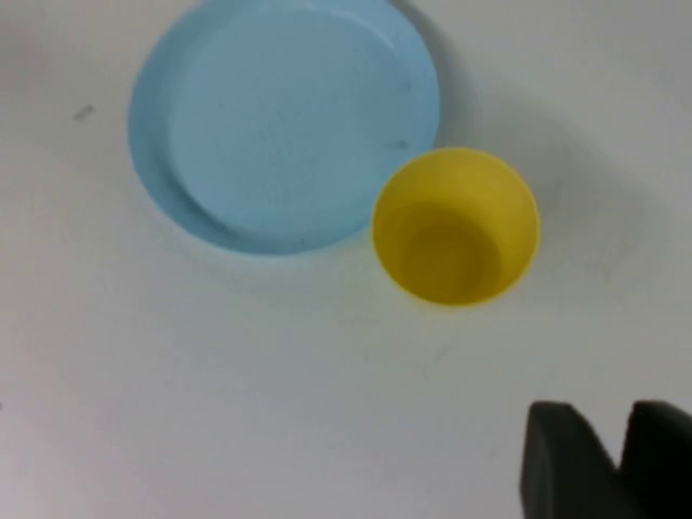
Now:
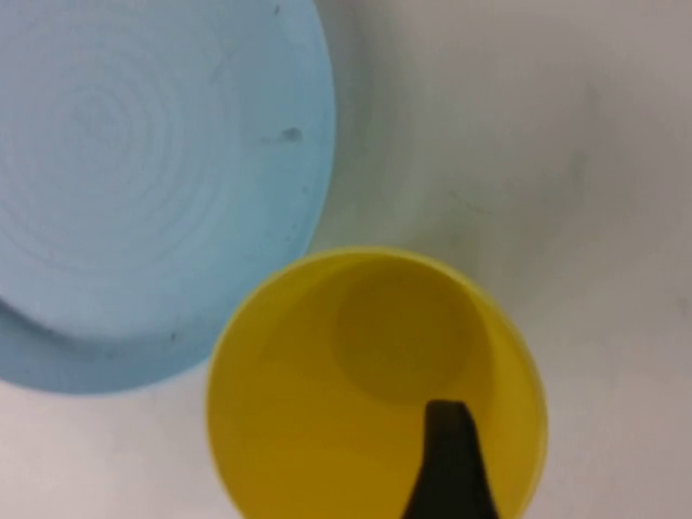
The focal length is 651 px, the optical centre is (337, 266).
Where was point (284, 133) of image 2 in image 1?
[398, 143]
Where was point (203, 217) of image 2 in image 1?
[334, 185]
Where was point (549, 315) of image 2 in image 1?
[531, 284]
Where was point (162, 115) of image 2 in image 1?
[324, 123]
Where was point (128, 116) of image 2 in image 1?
[303, 120]
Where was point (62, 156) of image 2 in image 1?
[256, 133]
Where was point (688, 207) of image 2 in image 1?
[617, 235]
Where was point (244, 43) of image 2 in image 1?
[384, 95]
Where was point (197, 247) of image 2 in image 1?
[325, 201]
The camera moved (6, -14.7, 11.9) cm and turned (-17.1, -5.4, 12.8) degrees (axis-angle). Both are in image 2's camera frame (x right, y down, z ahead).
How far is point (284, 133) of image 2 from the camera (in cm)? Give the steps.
In image 1: (398, 143)
Lens distortion: small
Without the rotation = (398, 143) rotated by (17.1, 5.4, -12.8) degrees = (415, -99)
Disparity in y = -99 − 133 = -232 px
Pixels from centre = -99 − 266 = -365 px
Depth = (focal length × move down − pixels from centre × move ahead) ÷ disparity = (651 × (-14.7) − (-365) × 11.9) ÷ (-232) = (-9569.7 − (-4343.5)) ÷ (-232) = -5226.2 ÷ (-232) = 22.5 cm
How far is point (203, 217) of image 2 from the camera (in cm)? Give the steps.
In image 1: (334, 185)
Lens distortion: small
Without the rotation = (334, 185) rotated by (17.1, 5.4, -12.8) degrees = (355, -30)
Disparity in y = -30 − 217 = -247 px
Pixels from centre = -30 − 266 = -296 px
Depth = (focal length × move down − pixels from centre × move ahead) ÷ disparity = (651 × (-14.7) − (-296) × 11.9) ÷ (-247) = (-9569.7 − (-3522.4)) ÷ (-247) = -6047.3 ÷ (-247) = 24.5 cm
